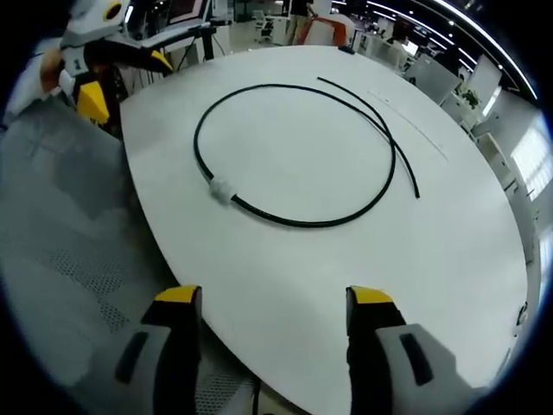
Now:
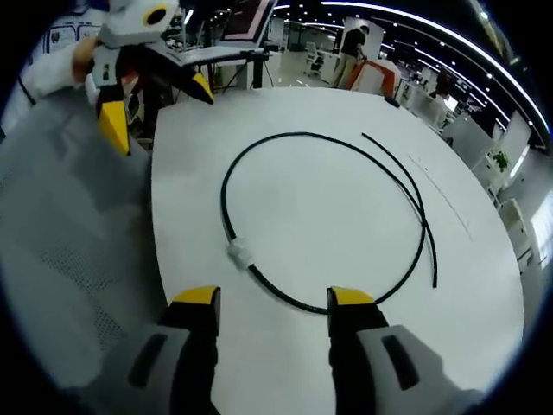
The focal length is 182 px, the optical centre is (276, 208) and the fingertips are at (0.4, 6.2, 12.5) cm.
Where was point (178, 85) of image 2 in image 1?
[139, 64]
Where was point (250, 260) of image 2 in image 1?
[231, 192]
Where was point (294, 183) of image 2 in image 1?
[260, 125]
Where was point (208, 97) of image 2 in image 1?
[167, 68]
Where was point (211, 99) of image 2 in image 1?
[169, 70]
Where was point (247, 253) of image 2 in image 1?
[228, 186]
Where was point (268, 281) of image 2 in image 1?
[252, 206]
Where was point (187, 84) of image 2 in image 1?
[146, 62]
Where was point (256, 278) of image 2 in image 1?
[240, 207]
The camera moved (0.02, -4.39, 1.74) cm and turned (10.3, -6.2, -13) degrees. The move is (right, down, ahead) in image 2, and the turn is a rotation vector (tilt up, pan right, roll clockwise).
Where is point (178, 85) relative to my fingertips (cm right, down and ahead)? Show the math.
Match in image 1: (139, 64)
Lens distortion: too large to triangulate
Estimated depth ≈ 16.7 cm
Right of the camera ≈ -12.5 cm
Down from the camera ≈ -15.6 cm
From the fingertips = (right, down, depth) − fingertips = (-12.5, -15.6, 16.7) − (0.4, 6.2, 12.5) = (-12.9, -21.8, 4.2) cm
Between the fingers? no
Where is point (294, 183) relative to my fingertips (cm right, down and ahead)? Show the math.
Match in image 1: (260, 125)
Lens distortion: too large to triangulate
Estimated depth ≈ 26.4 cm
Right of the camera = (x − centre x) × depth ÷ focal length = (294 − 276) × 26.4 ÷ 182 = 2.6 cm
Down from the camera = (y − centre y) × depth ÷ focal length = (183 − 208) × 26.4 ÷ 182 = -3.6 cm
From the fingertips = (right, down, depth) − fingertips = (2.6, -3.6, 26.4) − (0.4, 6.2, 12.5) = (2.2, -9.8, 13.9) cm
Between the fingers? no
